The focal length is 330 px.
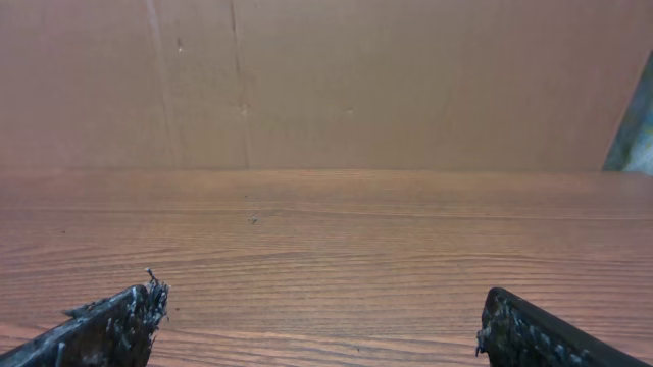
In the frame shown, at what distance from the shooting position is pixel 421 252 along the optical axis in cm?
40.4

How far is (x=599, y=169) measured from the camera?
60.7cm

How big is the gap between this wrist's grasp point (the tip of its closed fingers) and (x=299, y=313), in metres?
0.247

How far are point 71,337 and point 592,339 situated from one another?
0.100 meters

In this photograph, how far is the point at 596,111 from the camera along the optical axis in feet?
1.846

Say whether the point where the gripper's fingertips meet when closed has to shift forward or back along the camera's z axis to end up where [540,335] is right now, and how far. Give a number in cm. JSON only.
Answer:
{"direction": "back", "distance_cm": 2.4}

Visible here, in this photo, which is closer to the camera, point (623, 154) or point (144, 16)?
point (144, 16)

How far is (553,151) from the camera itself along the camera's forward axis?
596 mm

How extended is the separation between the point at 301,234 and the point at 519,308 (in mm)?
374

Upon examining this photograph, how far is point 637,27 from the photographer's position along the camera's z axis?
506mm

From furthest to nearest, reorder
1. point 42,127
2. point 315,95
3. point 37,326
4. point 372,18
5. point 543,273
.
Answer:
point 42,127
point 315,95
point 372,18
point 543,273
point 37,326

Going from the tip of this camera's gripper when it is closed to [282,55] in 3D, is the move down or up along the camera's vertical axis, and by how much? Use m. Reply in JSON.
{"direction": "up", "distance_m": 0.249}

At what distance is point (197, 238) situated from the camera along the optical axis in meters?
0.440

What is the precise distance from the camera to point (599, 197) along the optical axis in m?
0.518

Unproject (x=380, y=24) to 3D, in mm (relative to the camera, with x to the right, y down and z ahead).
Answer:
(91, -253, 530)

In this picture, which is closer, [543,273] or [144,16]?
[543,273]

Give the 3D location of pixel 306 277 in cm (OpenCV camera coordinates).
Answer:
(-1.9, 10.6, 36.7)

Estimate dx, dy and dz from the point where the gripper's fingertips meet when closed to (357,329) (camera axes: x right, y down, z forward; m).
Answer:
(0.032, 0.101, 0.209)

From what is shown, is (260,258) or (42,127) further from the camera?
(42,127)

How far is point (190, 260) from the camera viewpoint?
39.8 centimetres

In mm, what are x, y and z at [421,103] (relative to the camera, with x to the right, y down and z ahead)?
(172, -137, 577)

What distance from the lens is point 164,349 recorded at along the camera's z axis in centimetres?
28.9

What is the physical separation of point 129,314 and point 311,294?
282 millimetres

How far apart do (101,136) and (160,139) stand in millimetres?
119

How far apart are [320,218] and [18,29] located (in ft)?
2.017

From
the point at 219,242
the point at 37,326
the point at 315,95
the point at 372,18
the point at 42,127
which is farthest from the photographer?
the point at 42,127

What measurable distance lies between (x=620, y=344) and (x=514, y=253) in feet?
0.421
